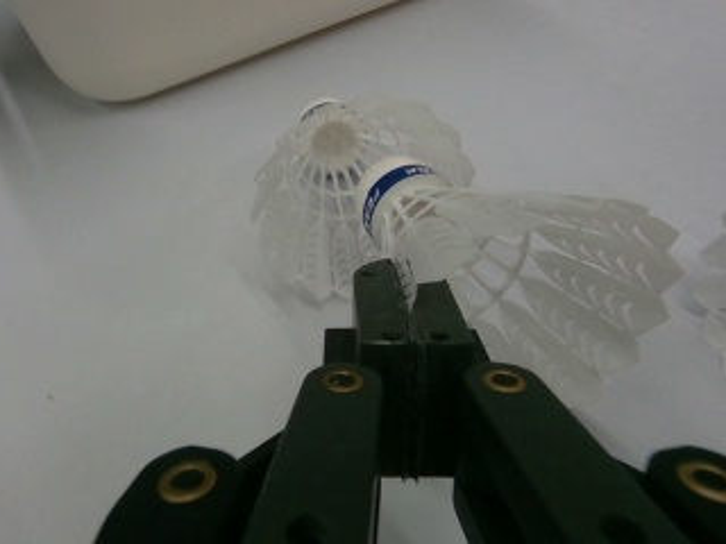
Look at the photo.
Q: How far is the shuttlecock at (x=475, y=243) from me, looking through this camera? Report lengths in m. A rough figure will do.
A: About 0.11 m from the camera.
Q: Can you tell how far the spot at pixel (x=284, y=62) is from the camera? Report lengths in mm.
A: It's 247 mm away.
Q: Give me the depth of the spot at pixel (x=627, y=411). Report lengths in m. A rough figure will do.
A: 0.13 m.
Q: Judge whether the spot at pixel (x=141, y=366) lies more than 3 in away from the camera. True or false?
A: true
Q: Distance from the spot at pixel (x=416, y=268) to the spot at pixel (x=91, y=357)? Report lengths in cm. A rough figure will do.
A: Estimated: 11 cm.
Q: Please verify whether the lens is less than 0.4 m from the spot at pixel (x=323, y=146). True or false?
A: true
